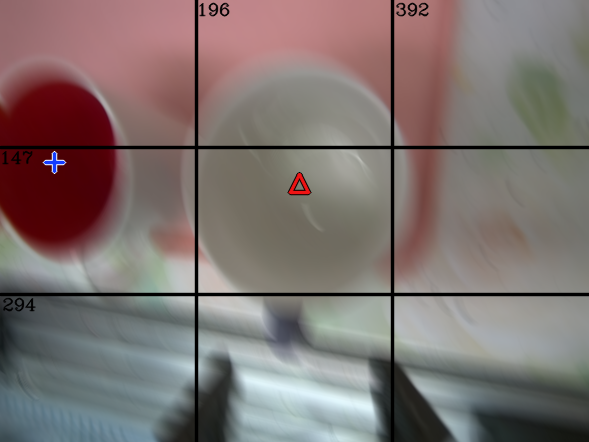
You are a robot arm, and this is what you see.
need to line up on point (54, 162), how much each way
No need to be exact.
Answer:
15 cm left and 4 cm up
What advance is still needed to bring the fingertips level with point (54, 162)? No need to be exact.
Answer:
9 cm
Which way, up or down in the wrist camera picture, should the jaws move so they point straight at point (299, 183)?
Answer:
Up
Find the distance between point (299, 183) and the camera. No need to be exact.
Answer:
18 cm
